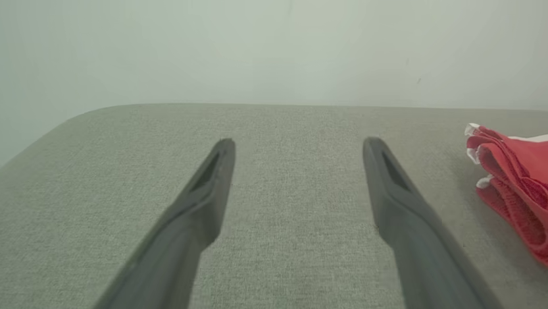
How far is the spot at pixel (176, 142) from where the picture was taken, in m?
0.38m
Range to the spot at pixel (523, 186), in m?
0.22m
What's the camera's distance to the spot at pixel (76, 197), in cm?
31cm
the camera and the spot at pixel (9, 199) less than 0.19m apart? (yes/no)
No
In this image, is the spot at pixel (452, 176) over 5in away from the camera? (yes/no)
Yes
